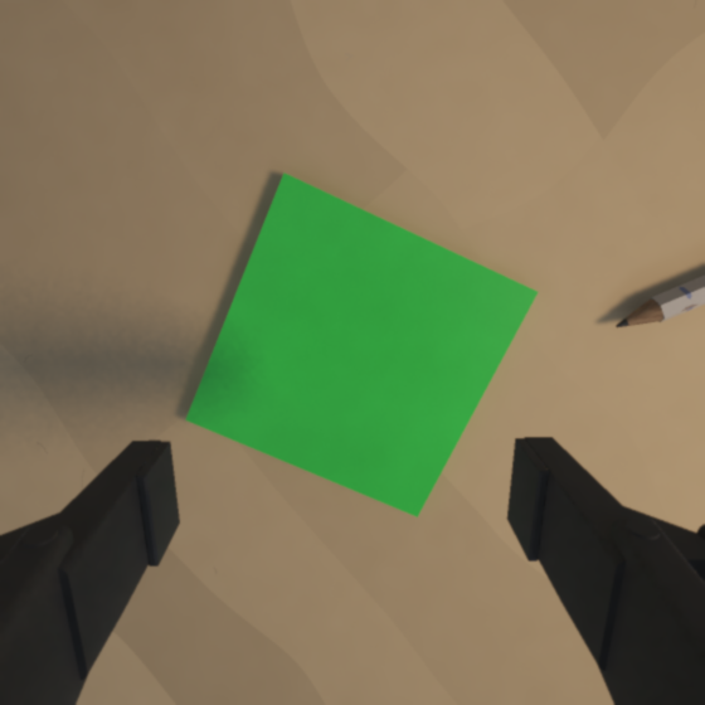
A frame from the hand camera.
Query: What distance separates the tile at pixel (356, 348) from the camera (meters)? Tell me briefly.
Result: It's roughly 0.188 meters from the lens.
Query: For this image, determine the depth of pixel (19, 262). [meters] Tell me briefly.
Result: Roughly 0.187 meters from the viewpoint.
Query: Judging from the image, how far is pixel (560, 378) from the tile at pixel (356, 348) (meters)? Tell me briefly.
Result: Looks like 0.079 meters.
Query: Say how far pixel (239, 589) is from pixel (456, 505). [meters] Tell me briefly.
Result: Straight line: 0.099 meters.
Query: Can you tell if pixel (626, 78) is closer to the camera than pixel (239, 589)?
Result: Yes.
